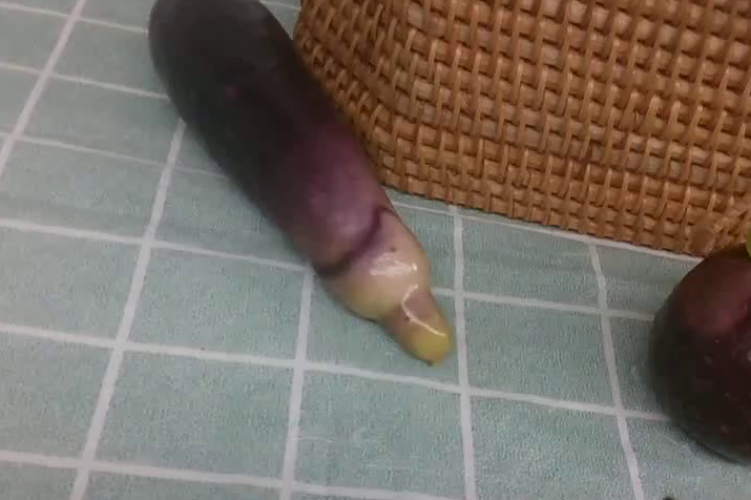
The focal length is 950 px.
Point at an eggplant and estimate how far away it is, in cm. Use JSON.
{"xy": [258, 111], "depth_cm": 28.5}
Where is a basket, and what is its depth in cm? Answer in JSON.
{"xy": [646, 101], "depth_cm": 29.2}
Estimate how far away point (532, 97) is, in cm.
29.5
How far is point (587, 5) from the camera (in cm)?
27.4
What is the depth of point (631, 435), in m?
0.284
